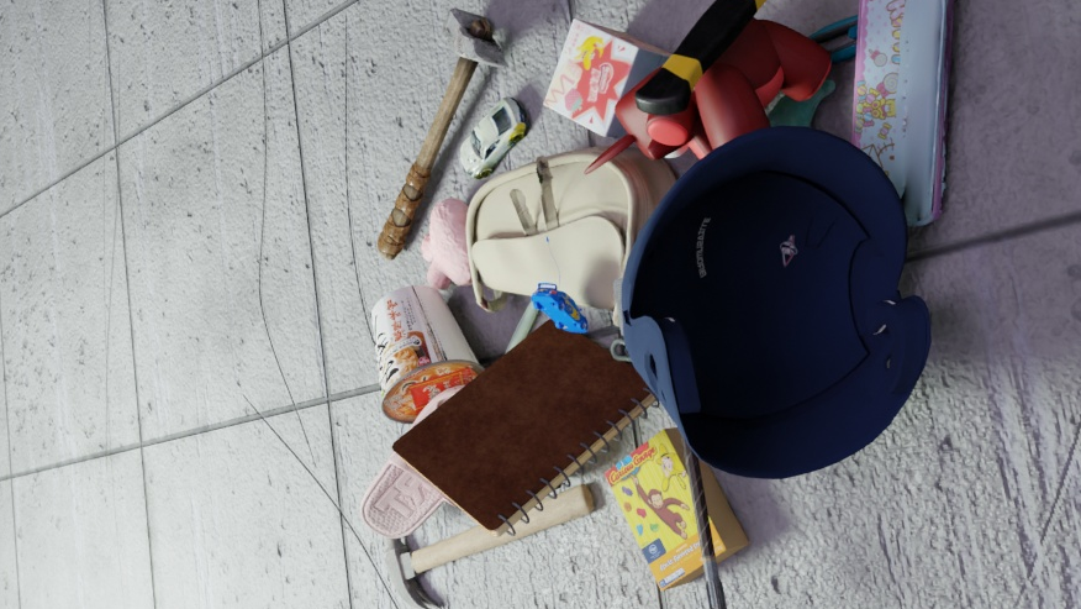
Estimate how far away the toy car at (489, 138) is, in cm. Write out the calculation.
Endpoints: (522, 106), (464, 171)
Actual span ≈ 9.8 cm
Span in the image = √((522 − 464)² + (171 − 106)²) = 87 px
Focal length ≈ 1130 px
Distance = focal length × actual span / span in the image = 1130 × 9.8 / 87 = 127.3 cm
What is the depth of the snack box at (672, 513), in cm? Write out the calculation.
Endpoints: (634, 449), (699, 576)
Actual span ≈ 13.7 cm
Span in the image = √((699 − 634)² + (576 − 449)²) = 143 px
Distance = focal length × actual span / span in the image = 1130 × 13.7 / 143 = 108.3 cm
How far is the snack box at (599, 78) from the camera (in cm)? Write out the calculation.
Endpoints: (622, 32), (581, 126)
Actual span ≈ 10.2 cm
Span in the image = √((622 − 581)² + (126 − 32)²) = 103 px
Distance = focal length × actual span / span in the image = 1130 × 10.2 / 103 = 111.9 cm
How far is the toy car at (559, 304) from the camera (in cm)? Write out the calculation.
Endpoints: (537, 284), (586, 333)
Actual span ≈ 6.9 cm
Span in the image = √((586 − 537)² + (333 − 284)²) = 69 px
Distance = focal length × actual span / span in the image = 1130 × 6.9 / 69 = 113.0 cm
